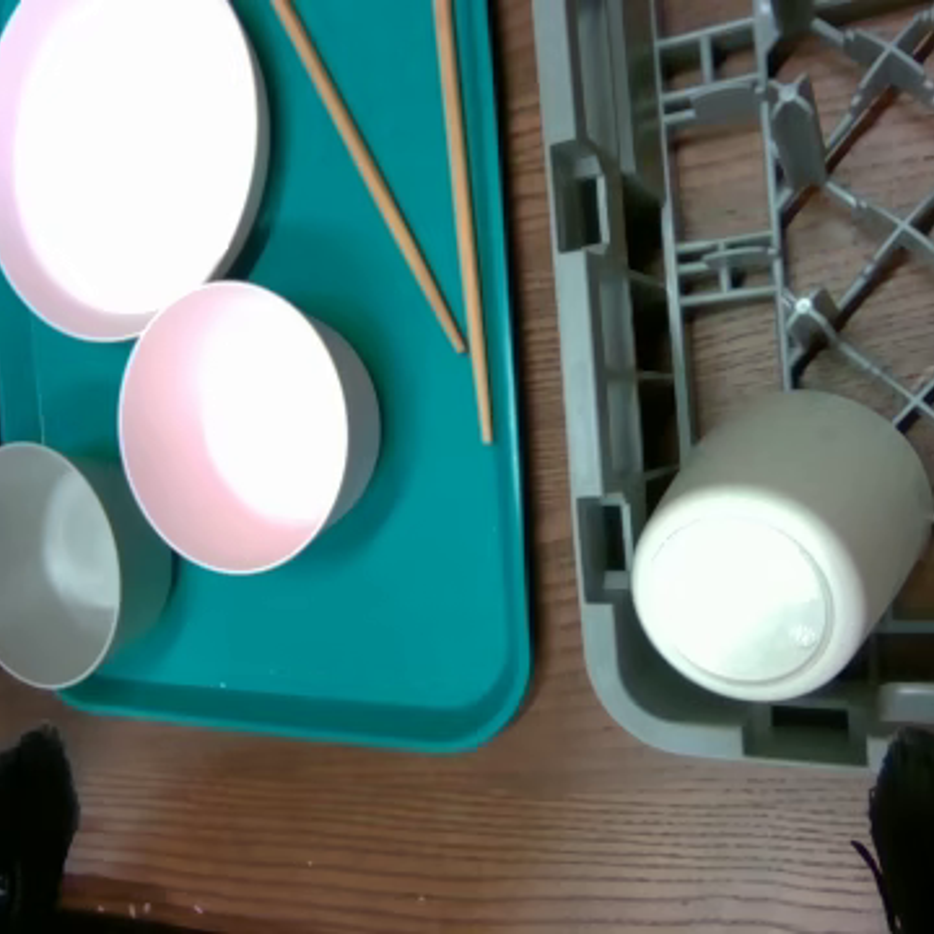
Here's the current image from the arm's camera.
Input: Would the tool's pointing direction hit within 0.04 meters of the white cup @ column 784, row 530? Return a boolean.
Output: false
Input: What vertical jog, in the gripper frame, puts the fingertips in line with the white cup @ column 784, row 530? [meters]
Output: 0.023 down
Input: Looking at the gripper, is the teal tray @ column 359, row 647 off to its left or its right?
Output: left
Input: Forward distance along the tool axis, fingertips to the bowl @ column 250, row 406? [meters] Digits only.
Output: 0.289
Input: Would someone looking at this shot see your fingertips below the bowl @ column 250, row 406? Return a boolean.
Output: true
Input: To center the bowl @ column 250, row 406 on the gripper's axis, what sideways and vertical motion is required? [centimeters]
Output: 10.3 to the left, then 6.5 down
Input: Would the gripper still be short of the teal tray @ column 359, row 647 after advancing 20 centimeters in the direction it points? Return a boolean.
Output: true
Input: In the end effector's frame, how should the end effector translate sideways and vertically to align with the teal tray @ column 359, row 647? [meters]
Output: 0.052 to the left, then 0.164 down
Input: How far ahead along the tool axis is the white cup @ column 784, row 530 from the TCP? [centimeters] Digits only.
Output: 9.9
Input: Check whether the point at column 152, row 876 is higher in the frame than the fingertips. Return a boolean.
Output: false
